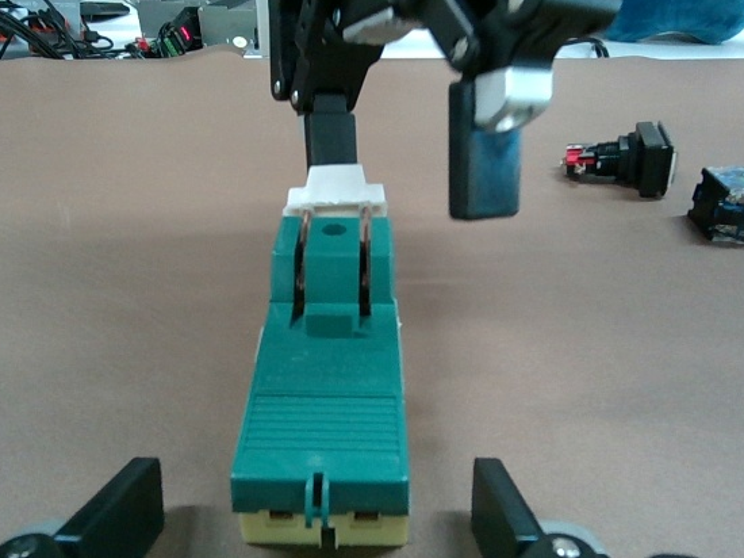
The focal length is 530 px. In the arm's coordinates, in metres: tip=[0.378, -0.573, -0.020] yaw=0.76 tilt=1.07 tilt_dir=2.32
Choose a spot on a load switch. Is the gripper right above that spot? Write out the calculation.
Load switch: pixel (326, 393)
Where the gripper would land: (317, 488)
Gap right in the picture: about 0.004 m
Gap up in the picture: about 0.002 m
Picture right, in the arm's axes = (cos(yaw), sin(yaw)) = (cos(0.76), sin(0.76)) = (0.725, 0.689)
Picture up, in the arm's axes = (-sin(yaw), cos(yaw)) = (-0.689, 0.725)
Move = gap right * picture right + gap up * picture up = 0.004 * (0.725, 0.689) + 0.002 * (-0.689, 0.725) = (0.002, 0.004) m
Goal = tip + move = (0.378, -0.573) + (0.002, 0.004) = (0.380, -0.569) m
Length of the move = sqrt(0.002^2 + 0.004^2) = 0.004 m
Lined up (within 0.02 m)? 0.004 < 0.02, so yes
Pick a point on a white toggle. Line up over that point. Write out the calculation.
White toggle: pixel (336, 192)
Where the gripper would land: (317, 488)
Gap right in the picture: about 0.006 m
Gap up in the picture: about 0.089 m
Picture right, in the arm's axes = (cos(yaw), sin(yaw)) = (cos(0.76), sin(0.76)) = (0.725, 0.689)
Picture up, in the arm's axes = (-sin(yaw), cos(yaw)) = (-0.689, 0.725)
Move = gap right * picture right + gap up * picture up = 0.006 * (0.725, 0.689) + 0.089 * (-0.689, 0.725) = (-0.057, 0.069) m
Goal = tip + move = (0.378, -0.573) + (-0.057, 0.069) = (0.321, -0.504) m
Length of the move = sqrt((-0.057)^2 + 0.069^2) = 0.089 m
Lined up before the move (within 0.02 m)? 0.089 >= 0.02, so no
